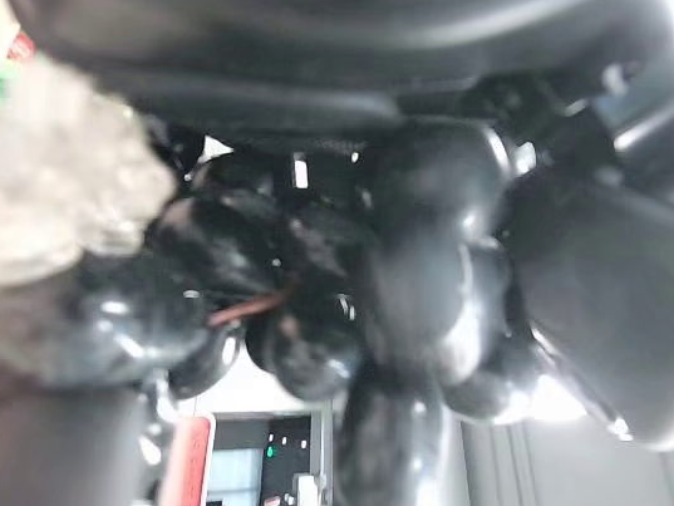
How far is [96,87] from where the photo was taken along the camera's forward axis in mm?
61

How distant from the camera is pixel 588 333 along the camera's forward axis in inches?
2.44

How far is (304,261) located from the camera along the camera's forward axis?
7.4 centimetres

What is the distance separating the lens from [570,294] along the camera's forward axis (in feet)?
0.208

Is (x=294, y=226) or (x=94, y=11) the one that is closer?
(x=94, y=11)

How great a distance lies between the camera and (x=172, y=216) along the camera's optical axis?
7.0 centimetres

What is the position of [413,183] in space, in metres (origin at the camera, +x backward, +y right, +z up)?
(-0.063, 0.013, 0.011)

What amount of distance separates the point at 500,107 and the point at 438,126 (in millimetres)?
10

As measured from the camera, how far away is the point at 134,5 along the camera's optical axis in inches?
1.89

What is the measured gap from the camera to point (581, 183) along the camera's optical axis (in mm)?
62

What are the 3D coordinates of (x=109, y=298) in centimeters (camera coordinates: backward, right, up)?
(-5.8, -3.3, -0.7)

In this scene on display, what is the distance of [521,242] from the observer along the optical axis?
0.223ft

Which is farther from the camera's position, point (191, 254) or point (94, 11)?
point (191, 254)

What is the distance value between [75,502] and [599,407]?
0.262ft

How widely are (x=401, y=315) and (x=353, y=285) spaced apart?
0.035ft

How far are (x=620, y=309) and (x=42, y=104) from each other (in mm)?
95

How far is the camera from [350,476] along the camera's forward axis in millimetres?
72

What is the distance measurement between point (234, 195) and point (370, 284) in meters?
0.034

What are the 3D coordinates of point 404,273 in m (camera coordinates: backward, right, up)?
(-0.061, 0.011, -0.003)

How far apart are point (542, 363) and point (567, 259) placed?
0.021m
